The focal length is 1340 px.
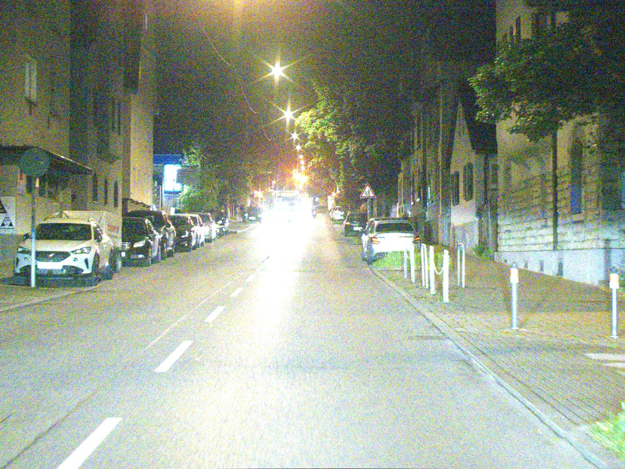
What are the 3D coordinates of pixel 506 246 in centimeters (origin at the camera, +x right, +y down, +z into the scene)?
(644, 40, 4454)

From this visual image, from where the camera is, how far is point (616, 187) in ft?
90.9

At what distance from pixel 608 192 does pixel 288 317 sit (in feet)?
35.0

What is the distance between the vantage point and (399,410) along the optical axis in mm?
10778

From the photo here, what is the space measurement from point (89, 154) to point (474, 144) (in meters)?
15.2

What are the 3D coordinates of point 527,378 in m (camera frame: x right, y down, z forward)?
(2.05, 1.36, 12.69)

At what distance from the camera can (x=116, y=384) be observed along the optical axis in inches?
486

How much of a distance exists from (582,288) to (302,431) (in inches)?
729

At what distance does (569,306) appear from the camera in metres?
22.8

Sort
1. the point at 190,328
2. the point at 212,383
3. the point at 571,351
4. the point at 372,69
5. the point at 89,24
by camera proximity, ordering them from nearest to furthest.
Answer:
1. the point at 212,383
2. the point at 571,351
3. the point at 190,328
4. the point at 89,24
5. the point at 372,69

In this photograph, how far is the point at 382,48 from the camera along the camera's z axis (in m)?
62.3

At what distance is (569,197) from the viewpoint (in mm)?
32510

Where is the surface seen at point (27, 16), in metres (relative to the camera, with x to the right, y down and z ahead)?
(-8.60, -6.55, 40.51)

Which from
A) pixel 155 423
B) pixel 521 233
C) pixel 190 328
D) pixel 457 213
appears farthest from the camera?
pixel 457 213

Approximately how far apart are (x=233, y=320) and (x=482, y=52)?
141 feet

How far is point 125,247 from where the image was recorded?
36.6 m

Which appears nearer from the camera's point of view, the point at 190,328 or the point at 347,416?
the point at 347,416

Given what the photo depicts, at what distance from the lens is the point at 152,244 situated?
4043 centimetres

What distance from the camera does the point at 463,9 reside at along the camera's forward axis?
62257 mm

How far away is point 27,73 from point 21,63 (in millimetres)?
319

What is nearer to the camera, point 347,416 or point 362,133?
point 347,416

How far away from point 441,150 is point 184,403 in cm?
5704

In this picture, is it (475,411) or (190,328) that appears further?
(190,328)
